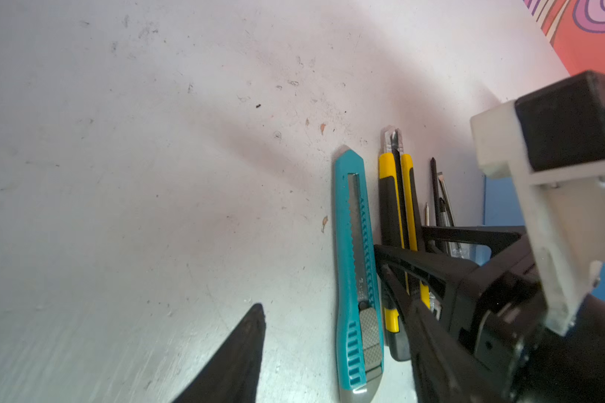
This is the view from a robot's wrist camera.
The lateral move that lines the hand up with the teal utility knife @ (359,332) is 1.7 cm to the right.
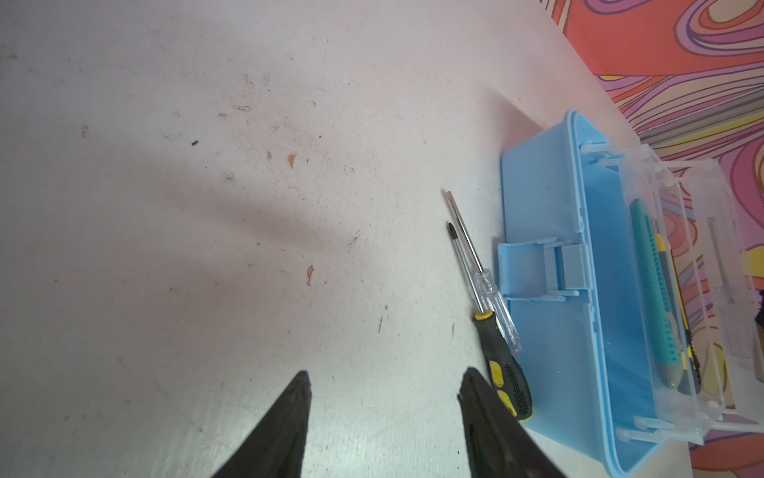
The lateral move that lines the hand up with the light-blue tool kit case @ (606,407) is 15.4 cm to the right.
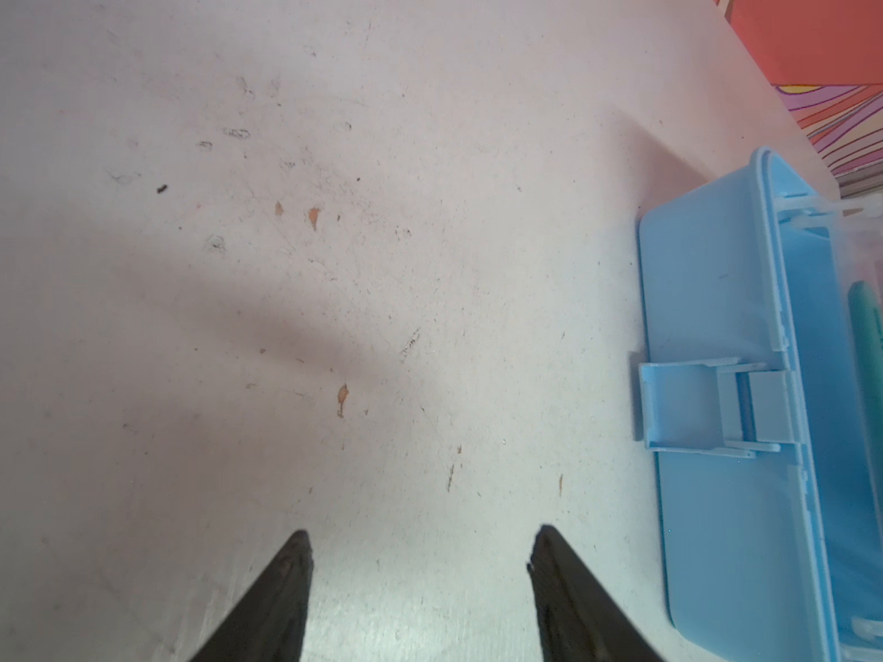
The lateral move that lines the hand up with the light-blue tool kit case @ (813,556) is 16.9 cm to the right.
